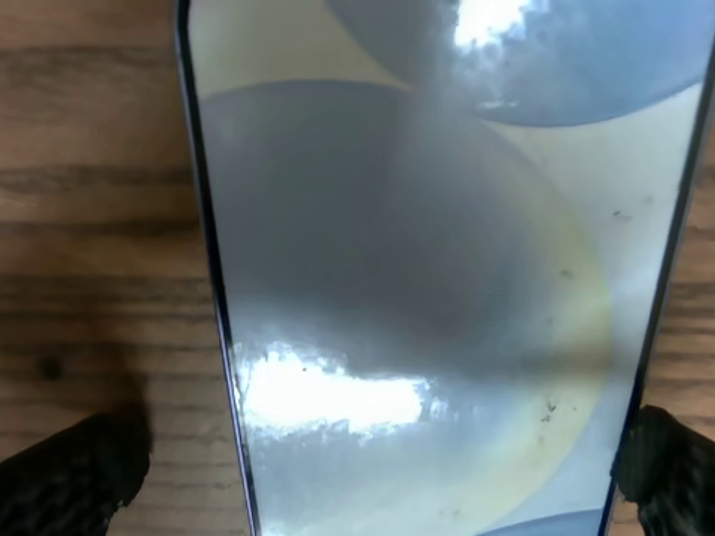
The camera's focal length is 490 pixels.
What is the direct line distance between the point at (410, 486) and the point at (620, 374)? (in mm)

The Euclidean distance from the point at (410, 486) to the point at (620, 374) measures 48 millimetres.

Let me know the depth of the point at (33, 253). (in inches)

The distance between the lens and the point at (33, 253) is 3.4 inches.

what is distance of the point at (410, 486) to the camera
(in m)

The point at (410, 486) sits 0.101 metres from the camera.

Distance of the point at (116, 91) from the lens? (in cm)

The distance between the lens and the point at (116, 91) is 7.8 centimetres.

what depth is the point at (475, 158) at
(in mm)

The point at (475, 158) lies at roughly 78 millimetres from the camera.

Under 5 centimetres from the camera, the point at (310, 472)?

nope

